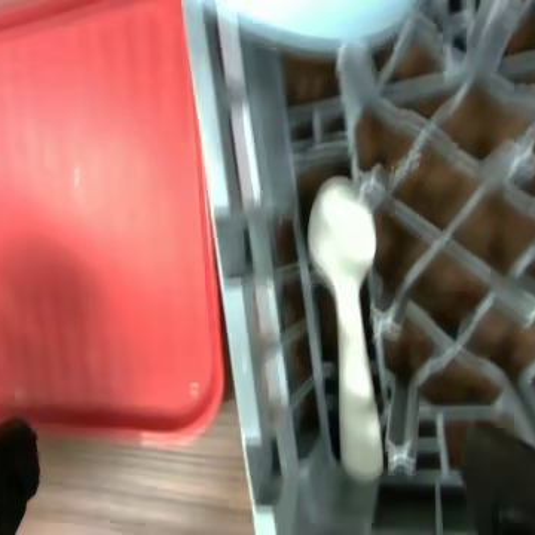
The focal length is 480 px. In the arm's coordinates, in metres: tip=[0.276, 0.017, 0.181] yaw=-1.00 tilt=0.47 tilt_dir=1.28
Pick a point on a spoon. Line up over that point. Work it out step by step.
Spoon: at (349, 327)
Spot straight below the gripper: (348, 310)
Error right in the picture ≈ 0.001 m
Error up in the picture ≈ -0.009 m
Picture right, in the arm's axes = (cos(yaw), sin(yaw)) = (cos(-1.00), sin(-1.00)) = (0.540, -0.841)
Picture up, in the arm's axes = (-sin(yaw), cos(yaw)) = (0.841, 0.540)
Move = error right × picture right + error up × picture up = 0.001 × (0.540, -0.841) + (-0.009) × (0.841, 0.540) = (-0.007, -0.006) m
Goal = tip + move = (0.276, 0.017) + (-0.007, -0.006) = (0.269, 0.011) m
Length of the move = √((-0.007)² + (-0.006)²) = 0.009 m
Lined up before the move (within 0.02 m)? 0.009 < 0.02, so yes
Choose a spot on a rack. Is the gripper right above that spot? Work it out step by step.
Rack: at (491, 223)
Spot straight below the gripper: (348, 310)
Error right in the picture ≈ 0.070 m
Error up in the picture ≈ 0.046 m
Picture right, in the arm's axes = (cos(yaw), sin(yaw)) = (cos(-1.00), sin(-1.00)) = (0.540, -0.841)
Picture up, in the arm's axes = (-sin(yaw), cos(yaw)) = (0.841, 0.540)
Move = error right × picture right + error up × picture up = 0.070 × (0.540, -0.841) + 0.046 × (0.841, 0.540) = (0.076, -0.034) m
Goal = tip + move = (0.276, 0.017) + (0.076, -0.034) = (0.352, -0.017) m
Length of the move = √(0.076² + (-0.034)²) = 0.083 m
Lined up (within 0.02 m)? 0.083 ≥ 0.02, so no
